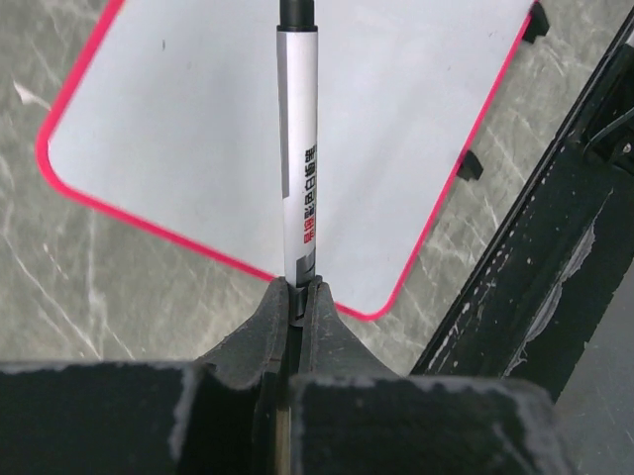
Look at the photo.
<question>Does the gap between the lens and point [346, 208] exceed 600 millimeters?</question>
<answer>no</answer>
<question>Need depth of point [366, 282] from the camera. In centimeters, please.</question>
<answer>35.0 centimeters</answer>
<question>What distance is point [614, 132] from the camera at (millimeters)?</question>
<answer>403 millimeters</answer>
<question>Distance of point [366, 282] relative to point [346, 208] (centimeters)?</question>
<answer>6.7 centimeters</answer>
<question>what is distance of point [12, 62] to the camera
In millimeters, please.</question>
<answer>377 millimeters</answer>
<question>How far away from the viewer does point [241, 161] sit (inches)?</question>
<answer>10.7 inches</answer>
